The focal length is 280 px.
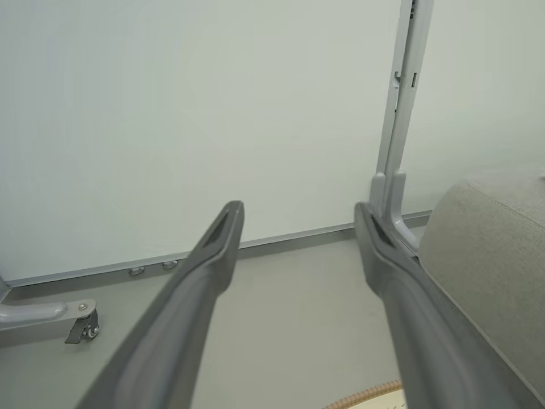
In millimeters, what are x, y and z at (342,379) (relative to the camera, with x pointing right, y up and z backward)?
(134, -334, -527)

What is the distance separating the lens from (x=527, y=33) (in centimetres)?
65.1

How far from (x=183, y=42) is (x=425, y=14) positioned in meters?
0.529

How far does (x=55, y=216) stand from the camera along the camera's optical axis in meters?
0.618

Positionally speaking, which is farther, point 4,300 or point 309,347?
point 4,300

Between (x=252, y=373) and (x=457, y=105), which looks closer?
(x=252, y=373)

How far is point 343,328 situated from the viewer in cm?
61.8

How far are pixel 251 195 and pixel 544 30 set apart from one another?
0.912 m

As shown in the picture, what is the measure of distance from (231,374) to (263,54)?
2.086 feet

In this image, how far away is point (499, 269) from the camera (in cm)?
42.1

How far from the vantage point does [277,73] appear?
0.576 m

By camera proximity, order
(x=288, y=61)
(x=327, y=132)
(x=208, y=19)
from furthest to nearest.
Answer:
(x=327, y=132), (x=288, y=61), (x=208, y=19)

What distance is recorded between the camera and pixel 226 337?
2.026 ft

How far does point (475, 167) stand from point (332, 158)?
1.669 feet

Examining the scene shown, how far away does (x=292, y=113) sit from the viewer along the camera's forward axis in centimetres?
62.6

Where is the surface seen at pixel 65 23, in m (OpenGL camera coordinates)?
(-0.346, 0.303, -0.458)

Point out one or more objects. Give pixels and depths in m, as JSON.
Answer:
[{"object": "white wall", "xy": [154, 113], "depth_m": 0.562}, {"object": "seat", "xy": [523, 272], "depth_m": 0.385}]

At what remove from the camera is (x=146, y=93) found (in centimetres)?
54.1
